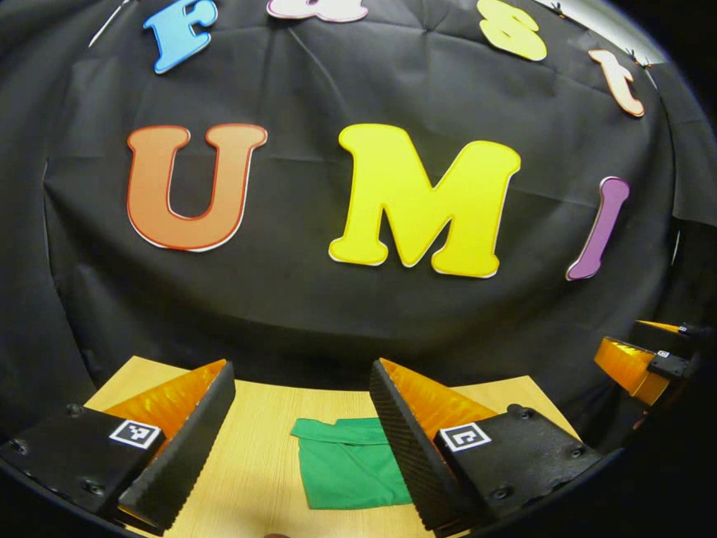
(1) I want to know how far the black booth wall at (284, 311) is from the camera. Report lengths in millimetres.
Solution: Approximately 459 millimeters.
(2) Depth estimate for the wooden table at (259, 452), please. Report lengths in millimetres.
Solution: Approximately 304 millimeters.
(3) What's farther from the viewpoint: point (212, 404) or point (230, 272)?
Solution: Point (230, 272).
